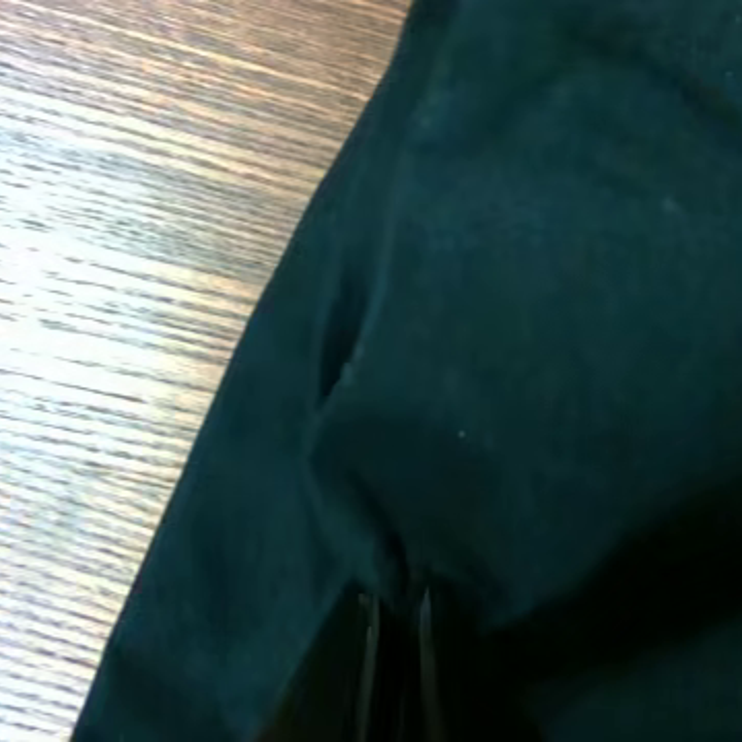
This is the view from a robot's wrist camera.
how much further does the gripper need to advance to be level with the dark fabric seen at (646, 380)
It's 1.1 inches.
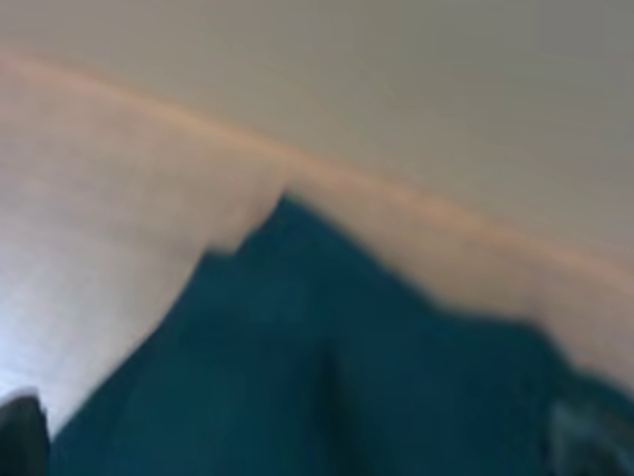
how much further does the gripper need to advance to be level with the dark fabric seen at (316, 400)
It's 4.1 inches.
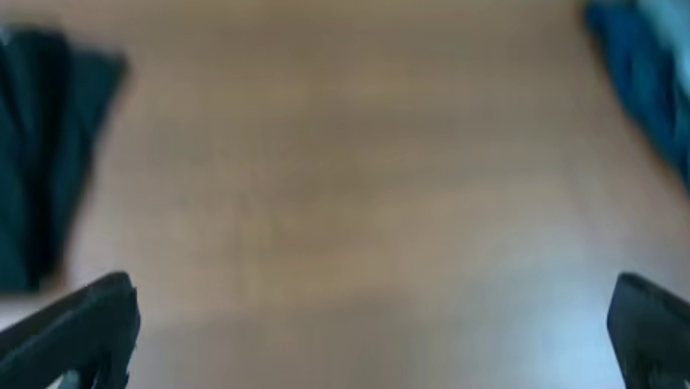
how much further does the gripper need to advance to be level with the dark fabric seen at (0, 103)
It's 11.0 inches.
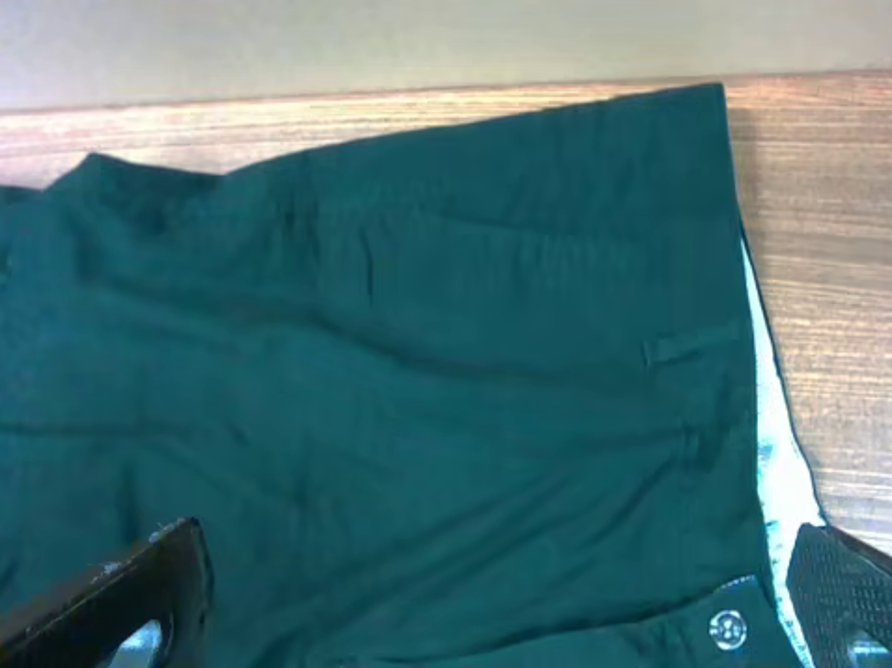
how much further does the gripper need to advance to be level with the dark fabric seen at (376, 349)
It's 8.4 inches.
